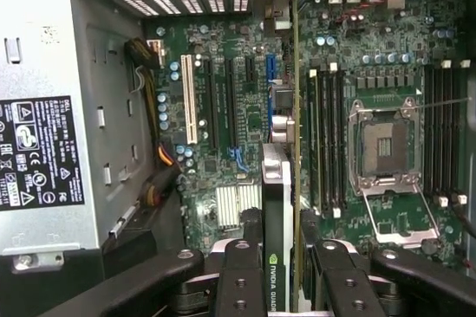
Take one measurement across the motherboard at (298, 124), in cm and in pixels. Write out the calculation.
Physical span ≈ 31.5 cm
Endpoints: (159, 126), (462, 122)
Span in the image = √((462 - 159)² + (126 - 122)²) = 303 px
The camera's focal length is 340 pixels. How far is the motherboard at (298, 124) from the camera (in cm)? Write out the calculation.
Depth = focal length × physical span / span in the image = 340 × 31.5 / 303 = 35.3 cm
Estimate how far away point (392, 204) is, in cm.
36.8
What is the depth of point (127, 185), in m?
0.260
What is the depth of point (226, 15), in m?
0.334
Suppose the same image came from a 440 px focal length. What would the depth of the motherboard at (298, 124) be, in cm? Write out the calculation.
Depth = focal length × physical span / span in the image = 440 × 31.5 / 303 = 45.7 cm
